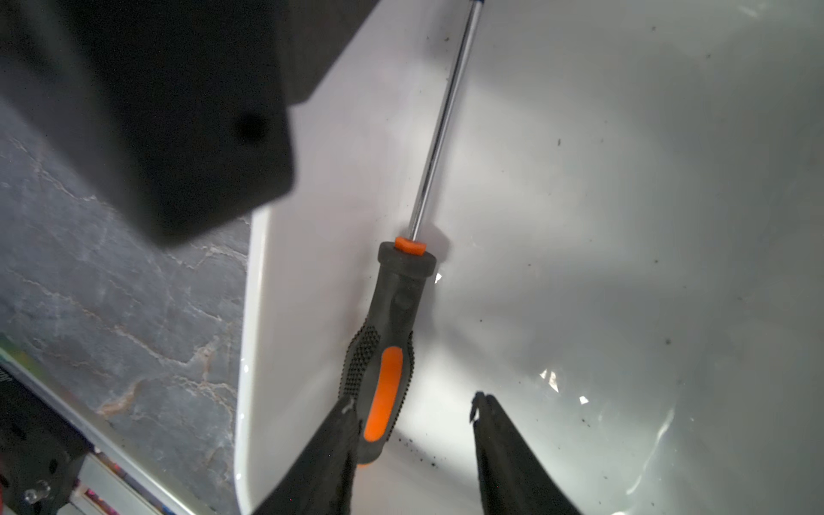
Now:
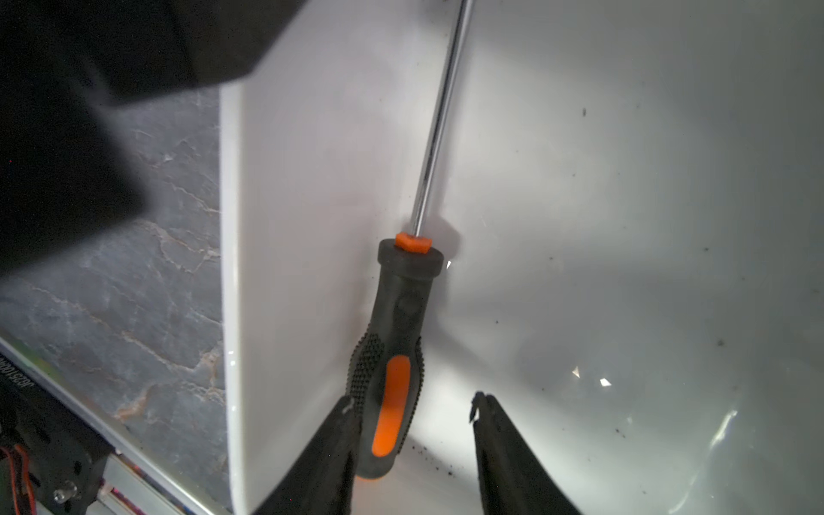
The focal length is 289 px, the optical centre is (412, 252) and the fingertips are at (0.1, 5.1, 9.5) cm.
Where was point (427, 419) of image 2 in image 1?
[414, 411]
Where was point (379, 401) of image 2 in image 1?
[372, 390]
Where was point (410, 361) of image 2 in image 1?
[403, 353]
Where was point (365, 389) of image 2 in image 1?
[361, 376]
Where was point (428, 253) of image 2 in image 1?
[423, 256]
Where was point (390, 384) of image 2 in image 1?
[383, 374]
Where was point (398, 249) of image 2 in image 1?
[397, 250]
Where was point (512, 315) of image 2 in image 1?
[496, 315]
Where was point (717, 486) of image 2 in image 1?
[664, 470]
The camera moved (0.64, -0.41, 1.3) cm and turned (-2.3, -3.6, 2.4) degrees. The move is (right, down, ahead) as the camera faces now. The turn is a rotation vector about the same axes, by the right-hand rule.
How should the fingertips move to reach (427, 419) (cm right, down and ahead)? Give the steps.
Same point in image 1: (414, 411)
Lens distortion: small
Without the rotation = (414, 411) rotated by (2.3, 3.6, -2.4) degrees = (438, 396)
Shift in y = 396 - 419 = -23 px
Pixels from centre = 396 - 252 = 144 px
Depth = (focal length * move down - pixels from centre * move ahead) / shift = (289 * (-0.41) - 144 * 1.3) / (-23) = (-118.49 - 187.2) / (-23) = -305.69 / (-23) = 13.3 cm
Right of the camera: about 0.7 cm
Down from the camera: about 7.2 cm
Offset = (right, down, depth) - fingertips = (0.7, 7.2, 13.3) - (0.1, 5.1, 9.5) = (0.6, 2.1, 3.8) cm
Would closing now pinch that exact spot? no
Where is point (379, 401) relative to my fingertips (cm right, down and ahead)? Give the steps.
Same point in image 1: (372, 390)
Lens distortion: small
Without the rotation = (372, 390) rotated by (2.3, 3.6, -2.4) degrees = (396, 376)
Shift in y = 376 - 401 = -25 px
Pixels from centre = 376 - 252 = 124 px
Depth = (focal length * move down - pixels from centre * move ahead) / shift = (289 * (-0.41) - 124 * 1.3) / (-25) = (-118.49 - 161.2) / (-25) = -279.69 / (-25) = 11.2 cm
Right of the camera: about -1.3 cm
Down from the camera: about 5.4 cm
Offset = (right, down, depth) - fingertips = (-1.3, 5.4, 11.2) - (0.1, 5.1, 9.5) = (-1.4, 0.3, 1.7) cm
Would closing now pinch that exact spot? maybe
